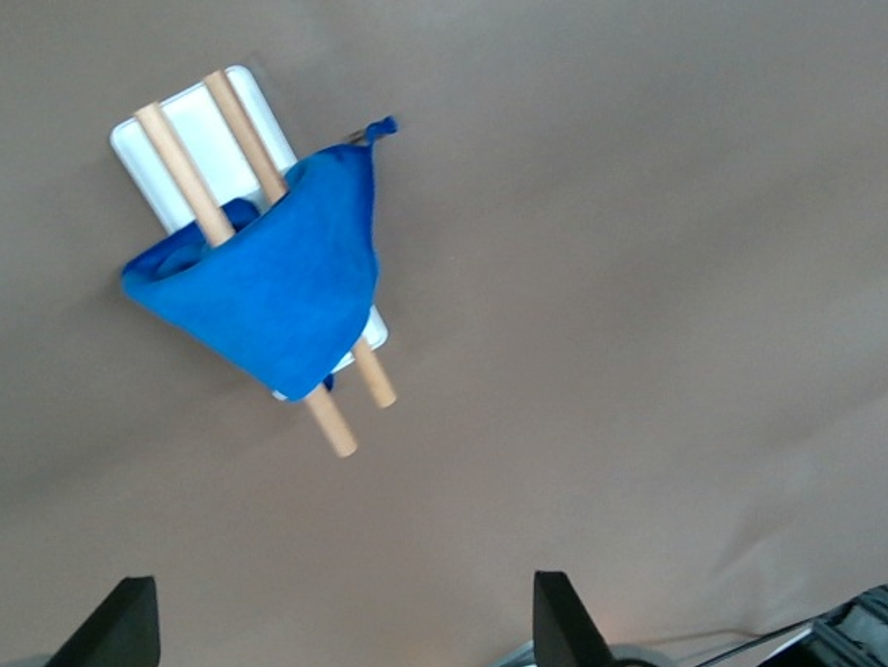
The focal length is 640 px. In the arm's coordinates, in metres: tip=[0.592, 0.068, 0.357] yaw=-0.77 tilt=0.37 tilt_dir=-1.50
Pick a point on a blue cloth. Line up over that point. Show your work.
Blue cloth: at (279, 297)
Going straight down, the gripper lands at: (261, 333)
Error right in the picture ≈ 0.012 m
Error up in the picture ≈ 0.020 m
Picture right, in the arm's axes = (cos(yaw), sin(yaw)) = (cos(-0.77), sin(-0.77)) = (0.718, -0.696)
Picture up, in the arm's axes = (-sin(yaw), cos(yaw)) = (0.696, 0.718)
Move = error right × picture right + error up × picture up = 0.012 × (0.718, -0.696) + 0.020 × (0.696, 0.718) = (0.023, 0.006) m
Target = tip + move = (0.592, 0.068) + (0.023, 0.006) = (0.615, 0.074) m
Length of the move = √(0.023² + 0.006²) = 0.024 m
Lined up before moving (within 0.02 m)? 0.024 ≥ 0.02, so no
